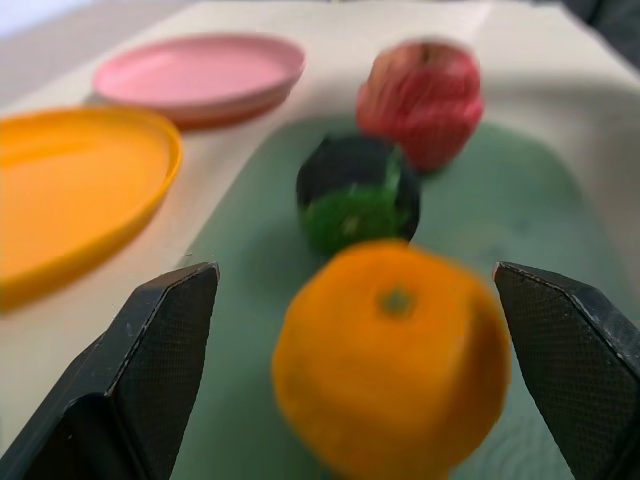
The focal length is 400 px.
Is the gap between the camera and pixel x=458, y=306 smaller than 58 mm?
No
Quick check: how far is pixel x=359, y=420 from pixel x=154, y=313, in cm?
Roughly 5.2 cm.
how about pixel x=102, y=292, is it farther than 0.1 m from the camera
Yes
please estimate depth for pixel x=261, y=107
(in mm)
Approximately 333 mm.
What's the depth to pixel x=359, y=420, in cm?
Its depth is about 9.0 cm.
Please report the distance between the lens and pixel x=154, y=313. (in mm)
It's 67 mm away.
